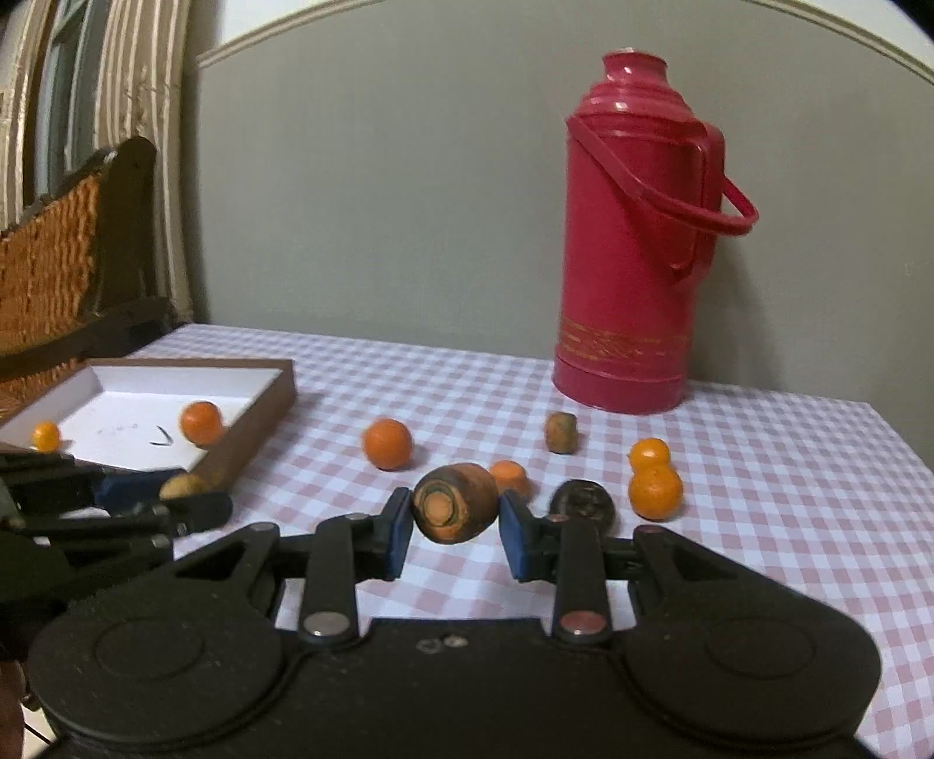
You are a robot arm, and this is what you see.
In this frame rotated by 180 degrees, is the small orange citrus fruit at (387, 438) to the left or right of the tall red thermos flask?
right
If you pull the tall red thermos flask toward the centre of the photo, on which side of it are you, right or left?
left
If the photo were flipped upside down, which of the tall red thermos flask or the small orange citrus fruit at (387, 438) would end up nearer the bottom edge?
the tall red thermos flask
